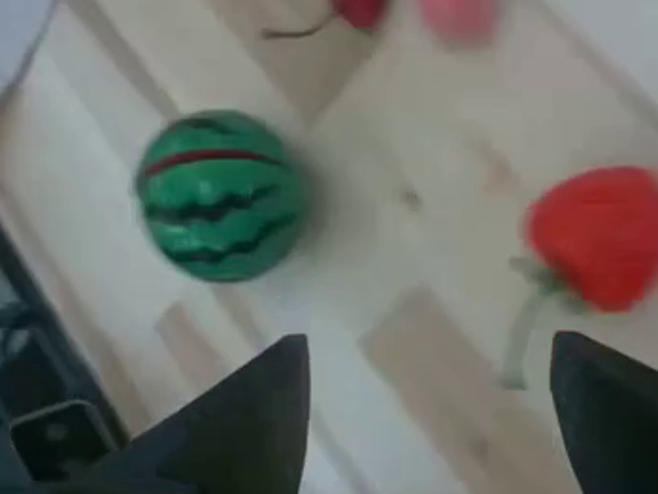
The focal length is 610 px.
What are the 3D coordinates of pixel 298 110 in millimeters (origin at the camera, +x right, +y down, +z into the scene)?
(-11, -54, 244)

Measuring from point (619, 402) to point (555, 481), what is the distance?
0.139 m

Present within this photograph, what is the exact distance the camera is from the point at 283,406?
3.31 inches

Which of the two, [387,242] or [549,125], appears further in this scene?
[387,242]

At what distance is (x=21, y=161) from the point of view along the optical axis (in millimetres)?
347

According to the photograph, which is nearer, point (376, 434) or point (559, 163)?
point (559, 163)

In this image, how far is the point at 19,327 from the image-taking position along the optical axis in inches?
13.96

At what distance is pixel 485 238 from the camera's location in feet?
0.676

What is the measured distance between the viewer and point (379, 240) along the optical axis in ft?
0.750

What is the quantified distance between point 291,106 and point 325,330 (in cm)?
9.1

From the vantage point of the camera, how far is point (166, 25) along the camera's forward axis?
27.9 centimetres

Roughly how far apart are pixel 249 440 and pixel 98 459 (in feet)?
0.853

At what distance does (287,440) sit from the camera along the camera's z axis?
87 millimetres

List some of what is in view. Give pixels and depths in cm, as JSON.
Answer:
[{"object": "green striped ball", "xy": [221, 193], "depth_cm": 20.0}, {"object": "red strawberry", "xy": [604, 232], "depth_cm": 15.5}]

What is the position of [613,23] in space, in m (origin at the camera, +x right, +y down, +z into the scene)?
(0.086, -0.068, 0.179)

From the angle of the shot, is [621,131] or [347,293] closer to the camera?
[621,131]

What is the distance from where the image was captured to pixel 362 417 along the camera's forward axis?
0.784 ft

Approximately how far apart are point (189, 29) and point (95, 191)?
0.321ft
